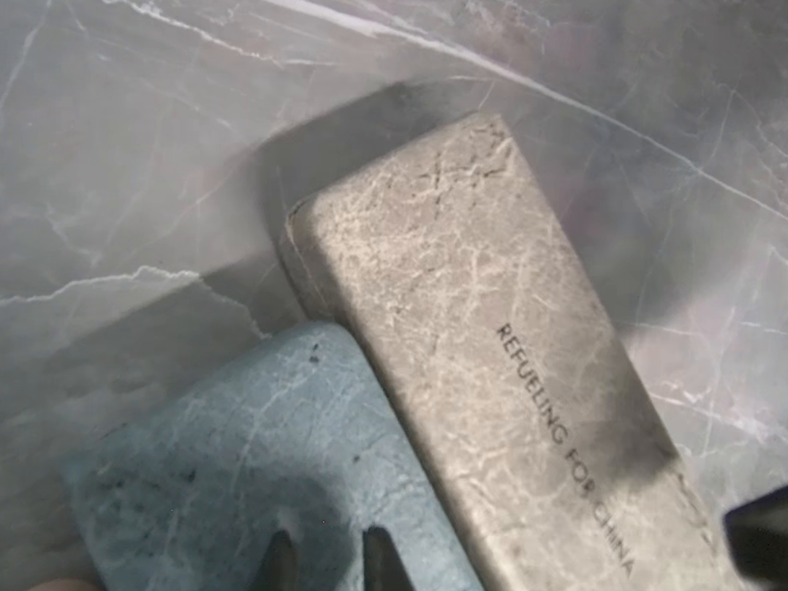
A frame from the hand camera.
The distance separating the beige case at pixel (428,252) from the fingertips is 0.06 meters.
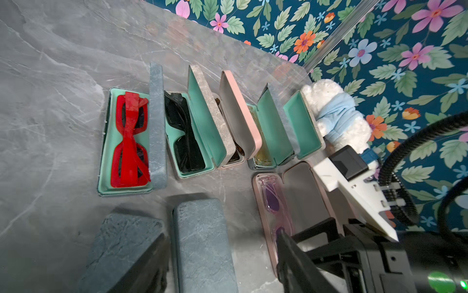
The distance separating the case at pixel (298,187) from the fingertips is 0.25 meters.
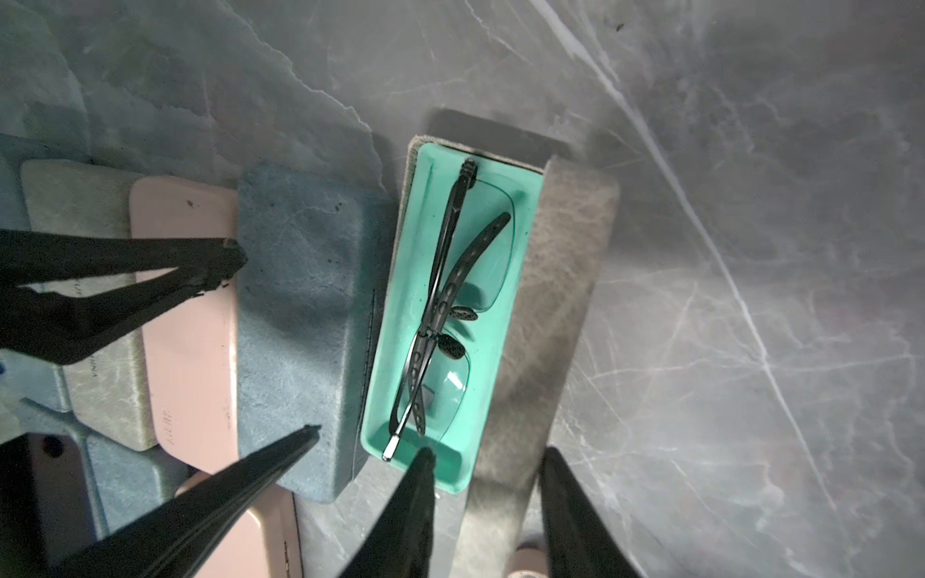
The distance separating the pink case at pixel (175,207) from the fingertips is 0.18 meters.
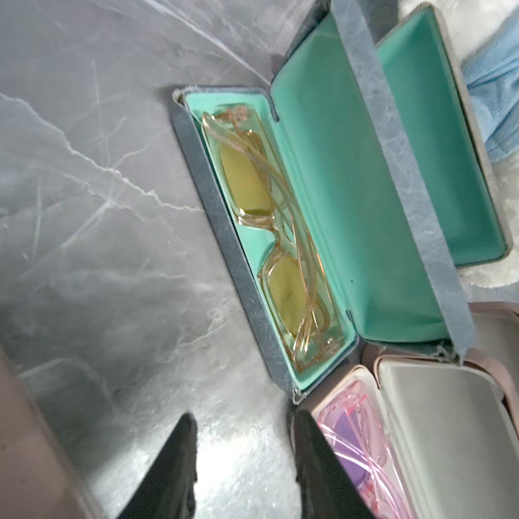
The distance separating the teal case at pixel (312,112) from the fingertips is 0.15 meters.
